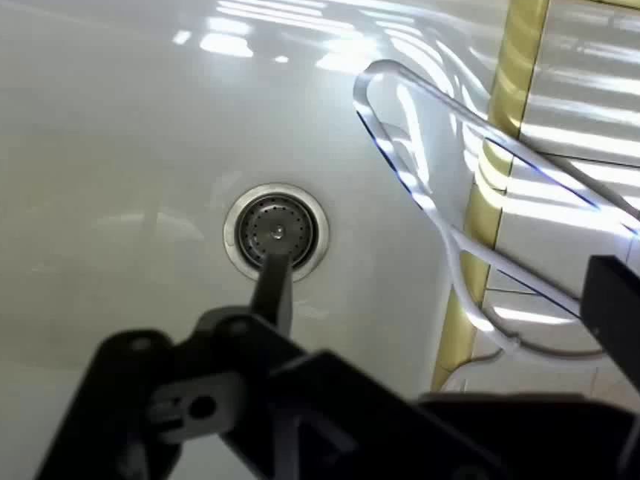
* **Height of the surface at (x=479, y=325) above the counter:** 0 centimetres.
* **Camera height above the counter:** 38 centimetres.
